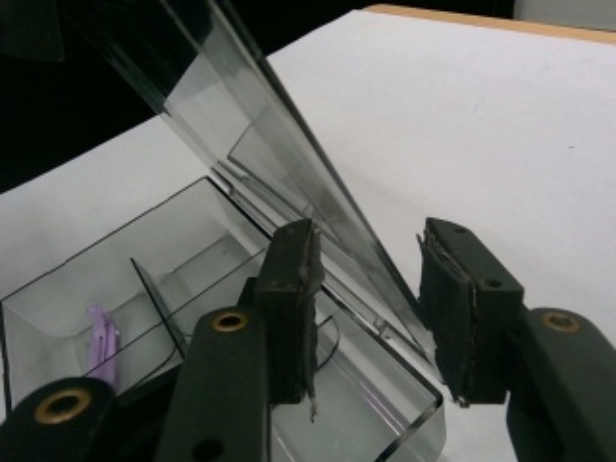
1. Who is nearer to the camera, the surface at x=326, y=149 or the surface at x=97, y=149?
surface at x=326, y=149
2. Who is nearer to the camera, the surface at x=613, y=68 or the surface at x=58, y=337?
surface at x=58, y=337
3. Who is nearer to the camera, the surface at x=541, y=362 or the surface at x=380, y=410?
surface at x=541, y=362
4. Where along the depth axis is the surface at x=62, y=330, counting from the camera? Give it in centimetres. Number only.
24
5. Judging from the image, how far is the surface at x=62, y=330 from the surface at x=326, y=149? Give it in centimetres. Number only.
20
